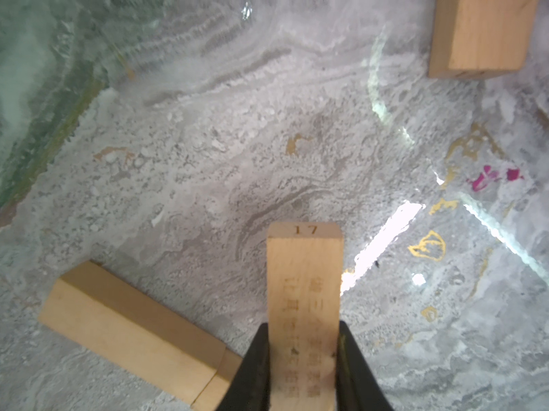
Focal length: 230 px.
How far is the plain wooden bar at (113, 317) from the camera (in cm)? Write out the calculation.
True size ≈ 7.4 cm
Opposite edges: (54, 285), (215, 374)
Size in the image = sqrt((215 - 54)^2 + (374 - 285)^2) = 184 px
Depth = focal length * true size / size in the image = 230 * 7.4 / 184 = 9.2 cm
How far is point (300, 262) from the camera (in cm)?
7.3
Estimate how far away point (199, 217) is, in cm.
10.1
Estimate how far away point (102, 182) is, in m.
0.097
